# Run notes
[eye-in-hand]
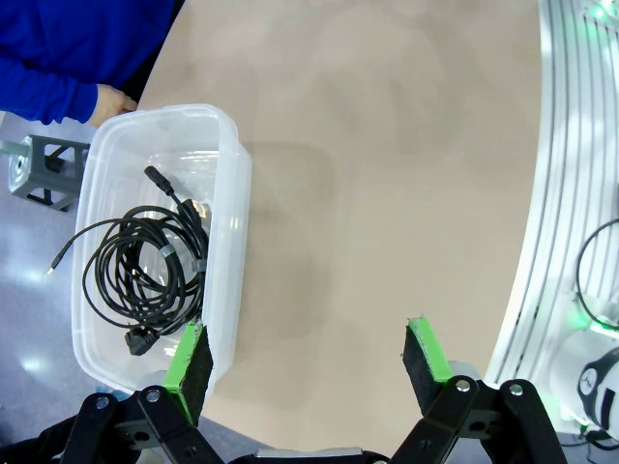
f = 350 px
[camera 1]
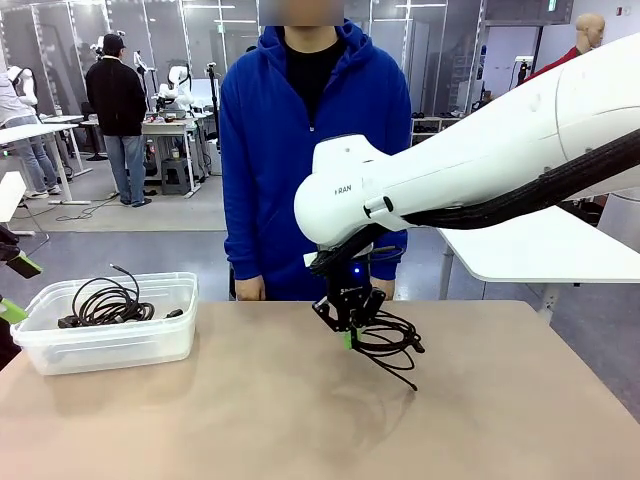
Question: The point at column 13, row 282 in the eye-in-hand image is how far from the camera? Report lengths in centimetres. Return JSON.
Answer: {"value_cm": 187.9}

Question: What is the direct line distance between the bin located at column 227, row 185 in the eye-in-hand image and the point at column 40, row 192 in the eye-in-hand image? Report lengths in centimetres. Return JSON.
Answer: {"value_cm": 199.7}

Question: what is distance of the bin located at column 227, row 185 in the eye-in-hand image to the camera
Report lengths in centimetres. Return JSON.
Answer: {"value_cm": 34.1}

